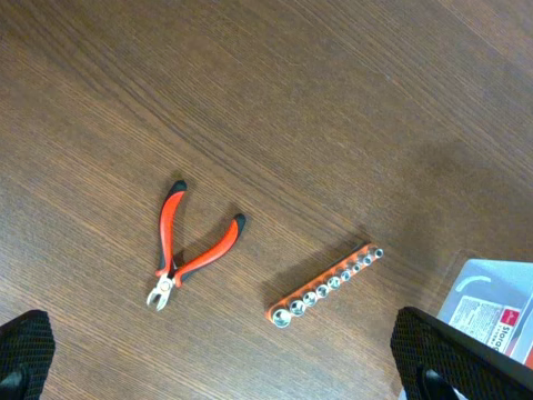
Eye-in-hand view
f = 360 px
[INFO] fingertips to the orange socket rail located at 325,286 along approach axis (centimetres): 18.8
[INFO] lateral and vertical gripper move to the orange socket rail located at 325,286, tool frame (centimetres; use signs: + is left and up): [-9.0, -14.0]
